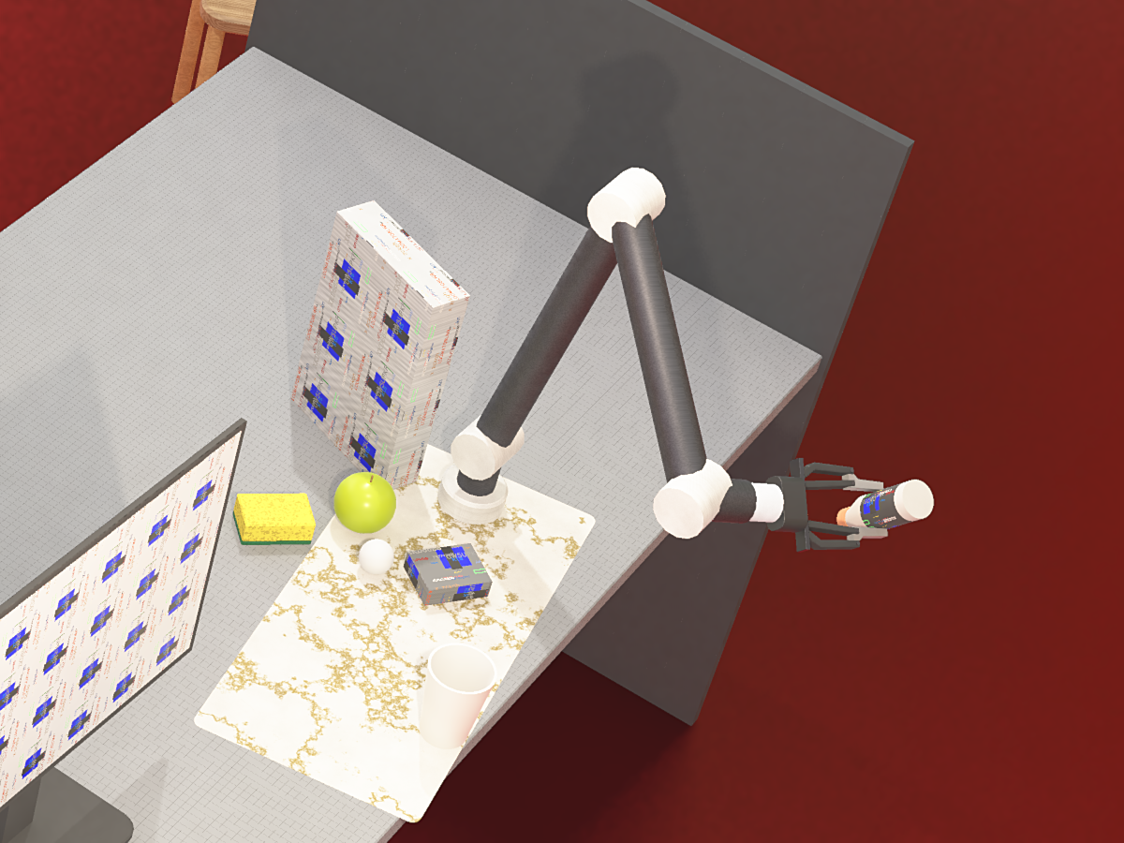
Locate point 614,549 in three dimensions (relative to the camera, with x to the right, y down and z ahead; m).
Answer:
(0.066, 0.160, 4.482)

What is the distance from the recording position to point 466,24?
4.903 meters

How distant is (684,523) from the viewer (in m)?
3.974

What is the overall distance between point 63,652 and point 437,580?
2.381 ft

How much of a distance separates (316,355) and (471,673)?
539 mm

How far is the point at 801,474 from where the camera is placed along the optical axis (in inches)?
160.54

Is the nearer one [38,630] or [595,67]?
[38,630]

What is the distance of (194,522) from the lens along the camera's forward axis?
3.825 m

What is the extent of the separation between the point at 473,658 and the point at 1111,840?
158.2cm

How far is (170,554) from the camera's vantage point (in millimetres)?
3814

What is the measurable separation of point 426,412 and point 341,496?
151mm

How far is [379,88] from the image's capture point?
5.034 m

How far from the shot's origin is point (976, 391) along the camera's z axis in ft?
20.100

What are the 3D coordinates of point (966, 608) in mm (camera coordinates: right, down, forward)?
(643, 297, 5691)

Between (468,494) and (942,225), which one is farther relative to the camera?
(942,225)

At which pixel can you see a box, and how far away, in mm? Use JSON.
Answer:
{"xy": [378, 345], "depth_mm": 4367}

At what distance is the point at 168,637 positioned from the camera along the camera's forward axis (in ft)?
12.919
